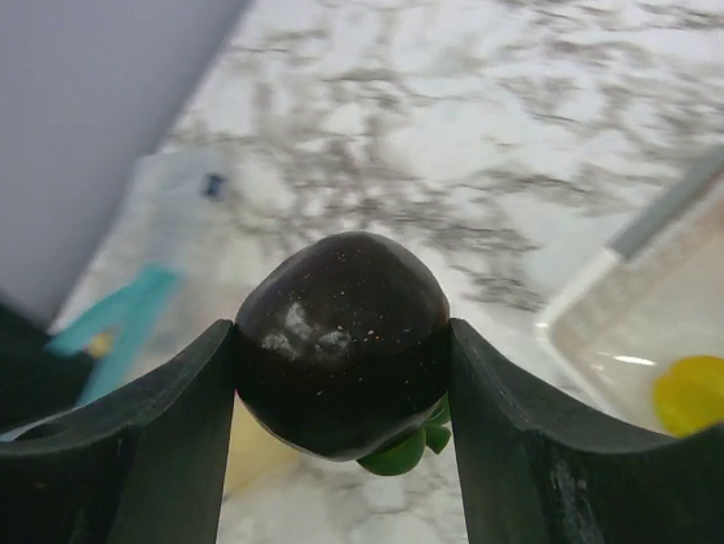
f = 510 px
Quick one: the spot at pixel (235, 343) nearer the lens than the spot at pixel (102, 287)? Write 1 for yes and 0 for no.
1
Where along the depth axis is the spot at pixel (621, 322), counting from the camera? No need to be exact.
Approx. 342 millimeters.
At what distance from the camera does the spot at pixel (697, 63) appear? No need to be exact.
Approx. 366 millimeters.
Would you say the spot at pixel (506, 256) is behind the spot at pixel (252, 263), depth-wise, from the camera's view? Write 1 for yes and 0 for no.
0
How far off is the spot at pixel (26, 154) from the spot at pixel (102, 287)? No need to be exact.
Approx. 185 millimeters.
